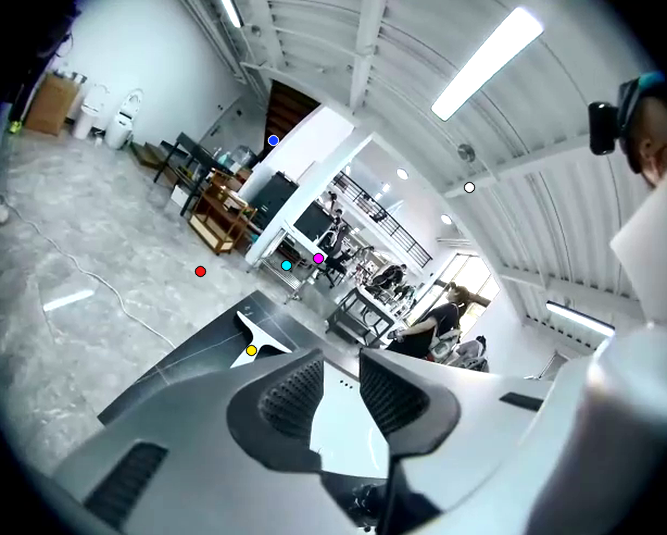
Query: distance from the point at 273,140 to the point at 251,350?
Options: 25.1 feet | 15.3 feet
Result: 15.3 feet
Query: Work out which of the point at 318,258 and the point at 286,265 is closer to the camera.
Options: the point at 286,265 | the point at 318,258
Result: the point at 318,258
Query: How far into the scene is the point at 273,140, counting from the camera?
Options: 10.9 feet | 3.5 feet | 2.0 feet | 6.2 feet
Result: 10.9 feet
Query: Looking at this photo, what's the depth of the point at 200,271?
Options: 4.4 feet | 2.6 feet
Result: 4.4 feet
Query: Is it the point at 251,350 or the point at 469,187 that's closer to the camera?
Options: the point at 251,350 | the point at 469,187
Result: the point at 251,350
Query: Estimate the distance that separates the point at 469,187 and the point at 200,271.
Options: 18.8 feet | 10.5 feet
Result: 10.5 feet
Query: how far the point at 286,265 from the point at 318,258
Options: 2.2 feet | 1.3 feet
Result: 2.2 feet
